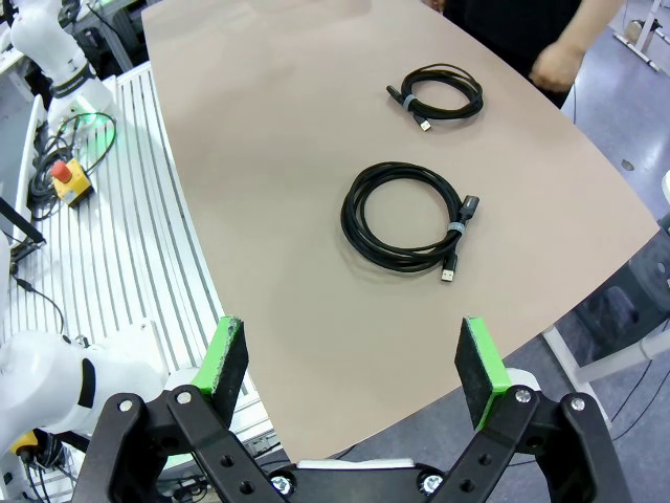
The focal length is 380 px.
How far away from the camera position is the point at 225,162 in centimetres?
51.8

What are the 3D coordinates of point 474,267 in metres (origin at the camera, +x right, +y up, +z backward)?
(0.160, -0.009, -0.420)

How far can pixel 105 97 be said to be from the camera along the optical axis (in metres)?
0.83

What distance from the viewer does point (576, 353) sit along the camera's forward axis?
1173 mm

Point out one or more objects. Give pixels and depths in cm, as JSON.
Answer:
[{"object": "red stop button", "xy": [68, 181], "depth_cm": 66.4}]

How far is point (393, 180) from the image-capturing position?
1.580 ft

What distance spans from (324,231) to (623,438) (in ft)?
4.61

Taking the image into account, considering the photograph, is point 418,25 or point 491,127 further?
point 418,25

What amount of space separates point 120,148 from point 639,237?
1037mm

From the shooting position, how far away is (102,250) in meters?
0.65

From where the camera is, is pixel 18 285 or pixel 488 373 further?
pixel 18 285

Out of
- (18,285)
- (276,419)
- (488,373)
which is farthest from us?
(18,285)

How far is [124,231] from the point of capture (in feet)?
2.18

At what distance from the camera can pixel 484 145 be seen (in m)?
0.50

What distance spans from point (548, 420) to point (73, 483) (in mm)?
714

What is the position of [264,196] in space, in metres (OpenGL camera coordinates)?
(-0.095, 0.083, -0.486)

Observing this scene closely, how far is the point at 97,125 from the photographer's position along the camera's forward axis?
2.670ft

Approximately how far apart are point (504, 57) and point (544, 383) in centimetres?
105.0
